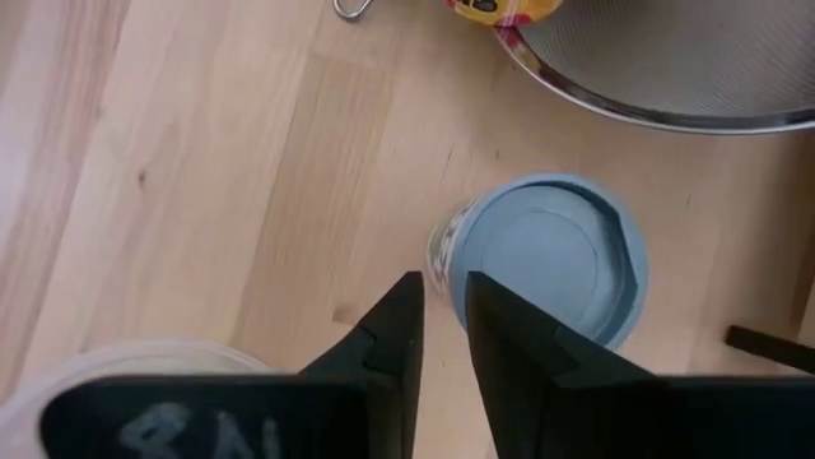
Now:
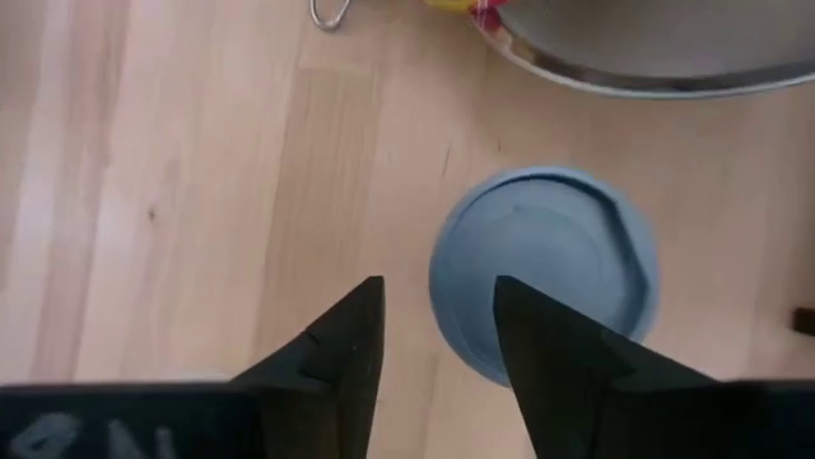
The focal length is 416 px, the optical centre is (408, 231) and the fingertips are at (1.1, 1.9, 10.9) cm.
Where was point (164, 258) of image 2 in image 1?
[151, 225]
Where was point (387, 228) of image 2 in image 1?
[385, 219]
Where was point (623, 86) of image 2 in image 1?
[612, 109]
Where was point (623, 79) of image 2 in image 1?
[611, 104]
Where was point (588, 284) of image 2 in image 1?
[585, 285]
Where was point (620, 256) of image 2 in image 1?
[614, 262]
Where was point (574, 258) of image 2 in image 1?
[575, 260]
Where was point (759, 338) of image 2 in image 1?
[699, 349]
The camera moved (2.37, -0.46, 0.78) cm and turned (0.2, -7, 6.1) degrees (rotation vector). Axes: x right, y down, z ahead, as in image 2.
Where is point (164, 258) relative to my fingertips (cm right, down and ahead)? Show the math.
Match in image 1: (151, 225)
Lens distortion: small
Corrected for the turn = (151, 225) rotated by (-0.2, 7, -6.1) degrees = (217, 250)
Parallax in x = 217 - 164 = 53 px
Pixels from centre = 217 - 408 = -191 px
Depth = (focal length · move right - pixels from centre · move ahead) / parallax = (416 · 2.37 - (-191) · 0.78) / 53 = (985.92 - (-148.98)) / 53 = 1134.9 / 53 = 21.4 cm
Right of the camera ≈ -12.7 cm
Down from the camera ≈ 1.4 cm
From the fingertips = (right, down, depth) - fingertips = (-12.7, 1.4, 21.4) - (1.1, 1.9, 10.9) = (-13.8, -0.5, 10.5) cm
Between the fingers? no
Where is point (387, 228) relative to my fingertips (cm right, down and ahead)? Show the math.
Match in image 1: (385, 219)
Lens distortion: small
Corrected for the turn = (385, 219) rotated by (-0.2, 7, -6.1) degrees = (435, 220)
Parallax in x = 435 - 387 = 48 px
Pixels from centre = 435 - 408 = 27 px
Depth = (focal length · move right - pixels from centre · move ahead) / parallax = (416 · 2.37 - 27 · 0.78) / 48 = (985.92 - 21.06) / 48 = 964.86 / 48 = 20.1 cm
Right of the camera = (x - centre x) · depth / focal length = (387 - 408) · 20.1 / 416 = -1.0 cm
Down from the camera = (y - centre y) · depth / focal length = (228 - 231) · 20.1 / 416 = -0.1 cm
From the fingertips = (right, down, depth) - fingertips = (-1.0, -0.1, 20.1) - (1.1, 1.9, 10.9) = (-2.1, -2.0, 9.2) cm
Between the fingers? no
